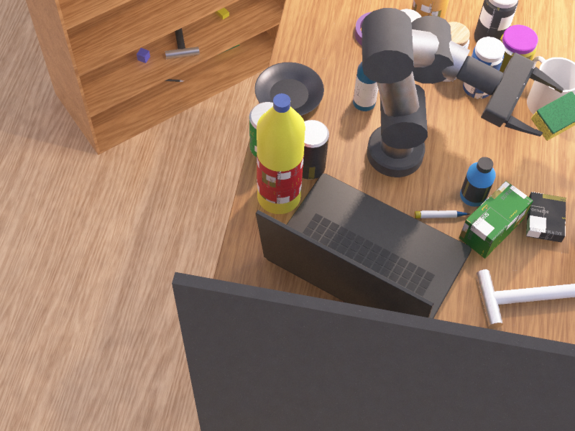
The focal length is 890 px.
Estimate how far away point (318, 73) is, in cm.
197.2
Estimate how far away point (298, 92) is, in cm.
193.9
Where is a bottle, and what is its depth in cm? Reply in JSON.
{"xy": [279, 156], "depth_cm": 161.1}
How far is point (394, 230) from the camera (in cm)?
175.8
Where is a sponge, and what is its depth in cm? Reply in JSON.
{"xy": [555, 116], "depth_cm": 170.3}
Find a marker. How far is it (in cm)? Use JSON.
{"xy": [439, 214], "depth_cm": 177.8}
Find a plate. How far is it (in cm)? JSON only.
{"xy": [291, 84], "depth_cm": 195.0}
